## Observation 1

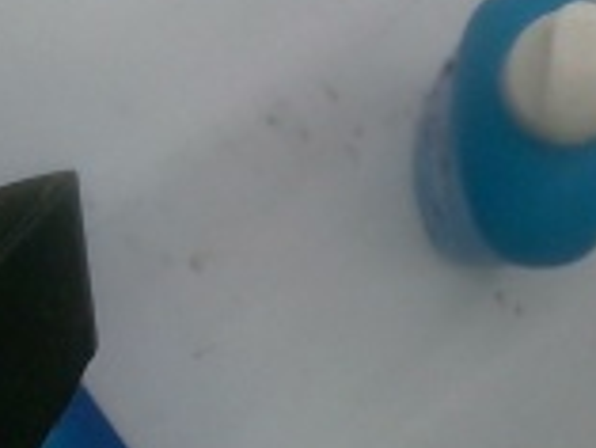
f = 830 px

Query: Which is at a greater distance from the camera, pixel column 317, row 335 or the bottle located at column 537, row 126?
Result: pixel column 317, row 335
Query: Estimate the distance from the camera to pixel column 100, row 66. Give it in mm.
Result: Roughly 404 mm.
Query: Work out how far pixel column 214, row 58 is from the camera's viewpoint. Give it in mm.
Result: Depth: 400 mm.
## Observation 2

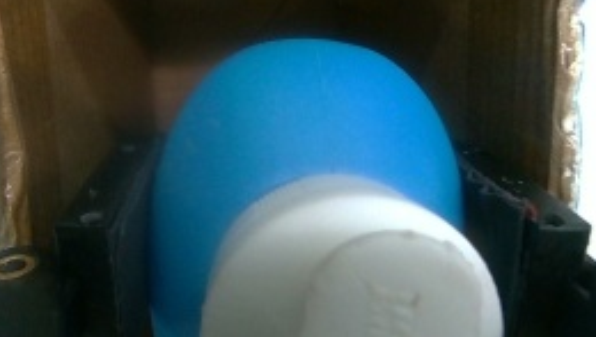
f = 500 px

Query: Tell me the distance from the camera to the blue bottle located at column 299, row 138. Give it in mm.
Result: Depth: 76 mm.
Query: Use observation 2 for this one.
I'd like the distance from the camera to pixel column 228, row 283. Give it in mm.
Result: 60 mm or so.
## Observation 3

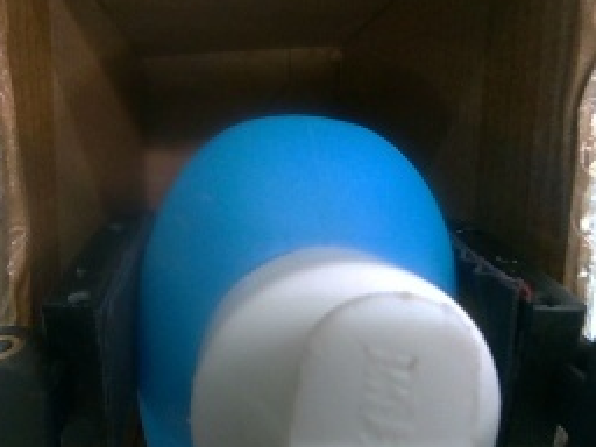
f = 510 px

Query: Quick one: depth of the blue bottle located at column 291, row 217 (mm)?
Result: Around 76 mm.
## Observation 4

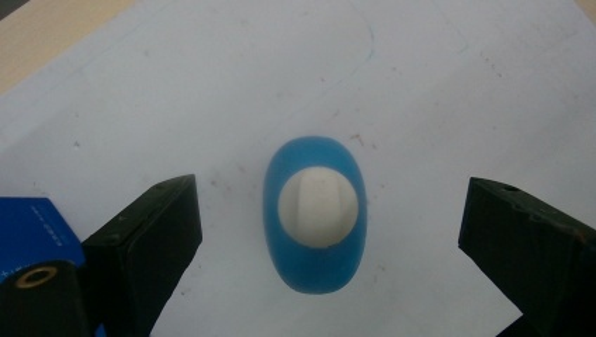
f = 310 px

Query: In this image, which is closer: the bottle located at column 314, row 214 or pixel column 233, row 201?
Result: The bottle located at column 314, row 214 is in front.
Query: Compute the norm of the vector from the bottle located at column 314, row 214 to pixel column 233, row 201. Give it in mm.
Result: 209 mm or so.
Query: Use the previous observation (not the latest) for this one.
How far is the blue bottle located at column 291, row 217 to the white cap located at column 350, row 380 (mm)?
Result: They're about 27 mm apart.
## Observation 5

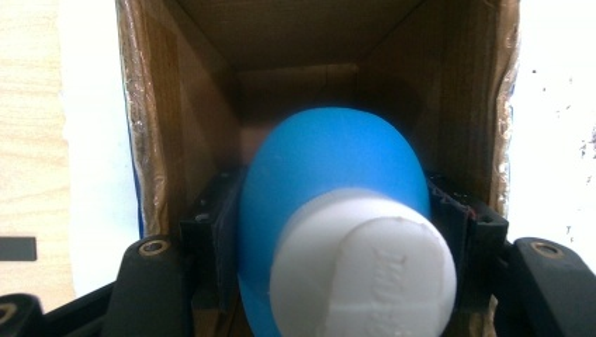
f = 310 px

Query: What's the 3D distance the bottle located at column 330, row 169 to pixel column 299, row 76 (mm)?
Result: approx 171 mm
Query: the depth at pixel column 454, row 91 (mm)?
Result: It's roughly 100 mm from the lens.
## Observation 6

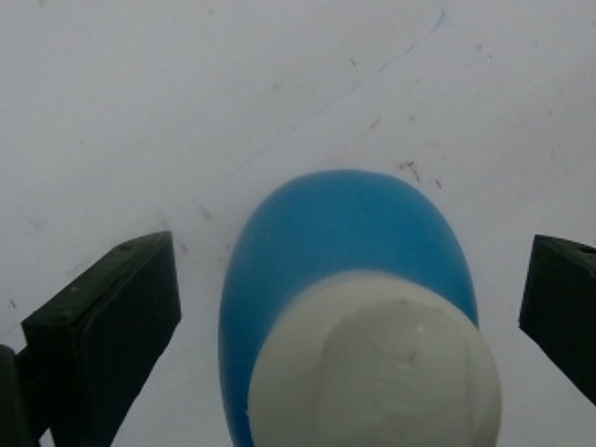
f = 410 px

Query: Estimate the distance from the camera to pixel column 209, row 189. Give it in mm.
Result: 241 mm or so.
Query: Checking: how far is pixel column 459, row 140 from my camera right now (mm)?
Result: Depth: 240 mm.
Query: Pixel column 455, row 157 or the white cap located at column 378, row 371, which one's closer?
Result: The white cap located at column 378, row 371 is closer.
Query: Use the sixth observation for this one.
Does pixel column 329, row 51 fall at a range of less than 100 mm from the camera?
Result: no
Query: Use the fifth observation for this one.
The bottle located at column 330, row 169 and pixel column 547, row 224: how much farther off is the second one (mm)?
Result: I'd say 183 mm.
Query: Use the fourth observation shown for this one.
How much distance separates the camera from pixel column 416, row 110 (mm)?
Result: Maybe 319 mm.
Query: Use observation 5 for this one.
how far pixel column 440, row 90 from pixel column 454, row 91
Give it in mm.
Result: 9 mm or so.
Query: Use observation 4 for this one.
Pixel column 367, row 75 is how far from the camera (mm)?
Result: 321 mm or so.
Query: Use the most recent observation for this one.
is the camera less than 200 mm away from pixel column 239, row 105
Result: no
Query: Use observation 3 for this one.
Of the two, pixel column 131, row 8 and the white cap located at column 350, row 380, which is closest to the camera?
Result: The white cap located at column 350, row 380, it seems.
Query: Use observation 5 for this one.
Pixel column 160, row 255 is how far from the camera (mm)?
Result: Roughly 64 mm.
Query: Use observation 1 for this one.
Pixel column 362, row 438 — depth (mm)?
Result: Maybe 391 mm.
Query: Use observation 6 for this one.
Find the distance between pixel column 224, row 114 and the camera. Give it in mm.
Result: It's about 241 mm away.
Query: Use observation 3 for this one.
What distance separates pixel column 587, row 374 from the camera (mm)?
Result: Depth: 73 mm.
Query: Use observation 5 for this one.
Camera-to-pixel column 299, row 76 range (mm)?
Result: Its depth is about 230 mm.
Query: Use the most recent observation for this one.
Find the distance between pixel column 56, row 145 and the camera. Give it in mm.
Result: Approximately 242 mm.
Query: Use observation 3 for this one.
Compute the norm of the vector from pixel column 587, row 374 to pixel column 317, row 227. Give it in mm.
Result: Around 41 mm, point to point.
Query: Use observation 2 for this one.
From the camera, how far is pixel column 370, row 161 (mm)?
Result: Depth: 77 mm.
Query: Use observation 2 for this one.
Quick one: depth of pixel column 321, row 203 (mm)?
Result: Close to 62 mm.
